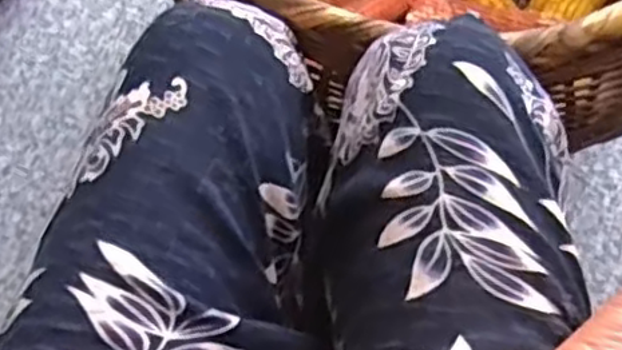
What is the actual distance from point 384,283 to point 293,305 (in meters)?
0.120

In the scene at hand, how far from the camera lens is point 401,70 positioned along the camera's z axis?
394 mm

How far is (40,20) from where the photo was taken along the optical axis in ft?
2.996

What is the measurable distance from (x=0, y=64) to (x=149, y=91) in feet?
1.745

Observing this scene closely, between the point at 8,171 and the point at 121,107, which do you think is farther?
the point at 8,171

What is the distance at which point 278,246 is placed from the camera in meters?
0.465

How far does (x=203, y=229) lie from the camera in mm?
421

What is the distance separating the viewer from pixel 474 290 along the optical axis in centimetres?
35.9

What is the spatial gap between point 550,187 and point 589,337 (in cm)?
9.0

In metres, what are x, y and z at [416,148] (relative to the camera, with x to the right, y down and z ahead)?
(0.049, -0.012, 0.380)

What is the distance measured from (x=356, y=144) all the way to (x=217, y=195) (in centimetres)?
7.5

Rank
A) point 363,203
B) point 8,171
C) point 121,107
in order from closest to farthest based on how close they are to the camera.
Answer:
point 363,203, point 121,107, point 8,171

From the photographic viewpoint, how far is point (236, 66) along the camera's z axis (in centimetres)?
44.0

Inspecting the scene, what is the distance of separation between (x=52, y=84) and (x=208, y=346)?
0.559 meters

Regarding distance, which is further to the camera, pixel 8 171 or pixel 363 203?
pixel 8 171

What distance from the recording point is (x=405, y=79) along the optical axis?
392 mm

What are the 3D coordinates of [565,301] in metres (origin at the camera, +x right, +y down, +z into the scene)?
(0.113, 0.056, 0.364)

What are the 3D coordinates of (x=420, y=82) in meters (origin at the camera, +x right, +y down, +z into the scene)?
(0.052, -0.044, 0.387)

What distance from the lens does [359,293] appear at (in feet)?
1.306

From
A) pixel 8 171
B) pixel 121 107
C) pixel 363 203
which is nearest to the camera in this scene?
pixel 363 203

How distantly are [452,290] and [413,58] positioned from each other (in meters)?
0.113

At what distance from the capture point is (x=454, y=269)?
0.362 metres
